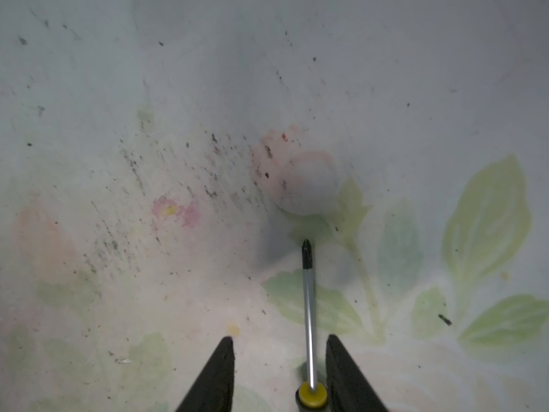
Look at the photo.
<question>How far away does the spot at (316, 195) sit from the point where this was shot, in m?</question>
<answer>Estimated at 0.109 metres.</answer>
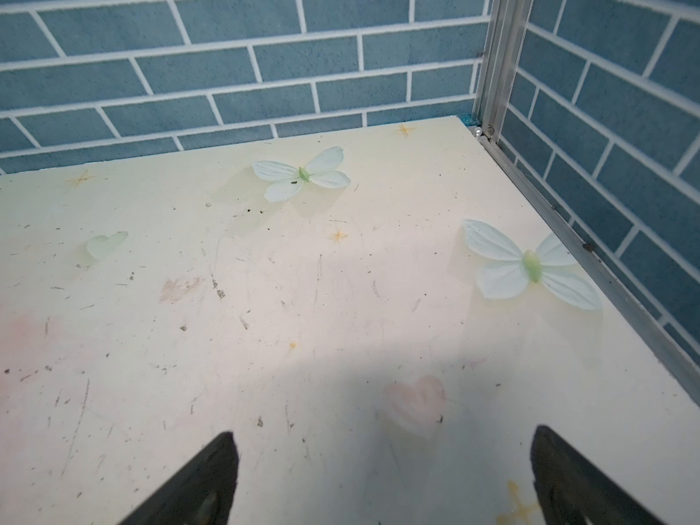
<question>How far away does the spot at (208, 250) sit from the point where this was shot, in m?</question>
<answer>Estimated at 0.274 metres.</answer>
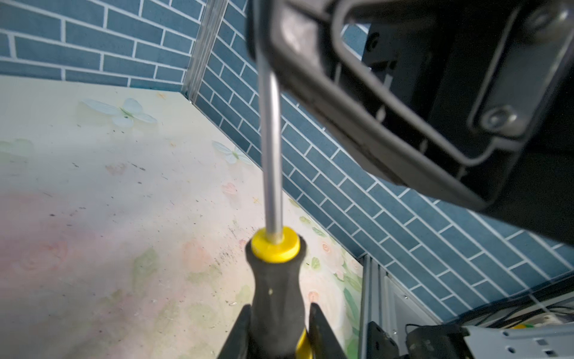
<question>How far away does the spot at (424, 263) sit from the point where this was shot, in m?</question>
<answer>Estimated at 0.529 metres.</answer>
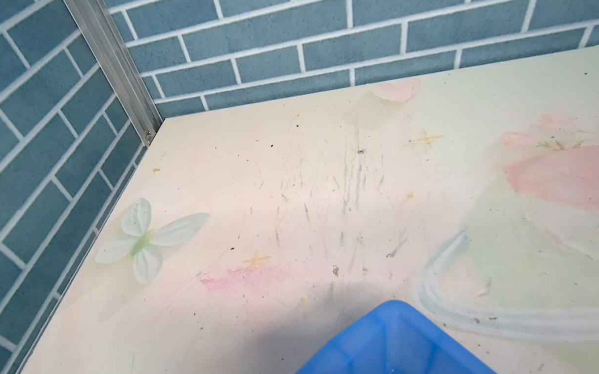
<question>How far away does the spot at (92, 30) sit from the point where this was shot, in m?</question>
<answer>Estimated at 0.407 metres.</answer>
